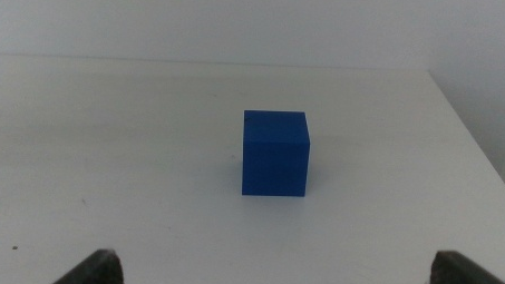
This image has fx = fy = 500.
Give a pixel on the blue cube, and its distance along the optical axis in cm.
(275,154), 38.0cm
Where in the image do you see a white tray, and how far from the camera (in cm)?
No white tray in view
